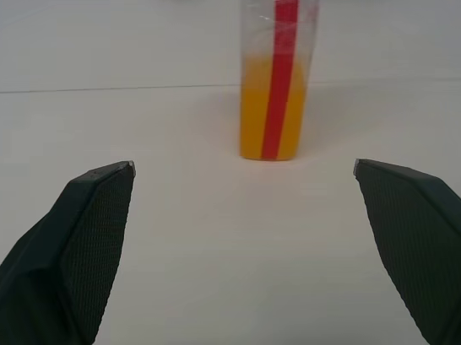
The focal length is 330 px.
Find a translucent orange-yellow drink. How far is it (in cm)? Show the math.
Location: (259, 114)
Endpoints: (241, 50), (313, 50)
Span in the image = 313 - 241 = 72 px
True span ~ 4.1 cm
Depth = focal length * true span / span in the image = 330 * 4.1 / 72 = 18.8 cm
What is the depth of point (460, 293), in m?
0.061
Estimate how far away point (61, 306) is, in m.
0.060
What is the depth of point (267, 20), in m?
0.172
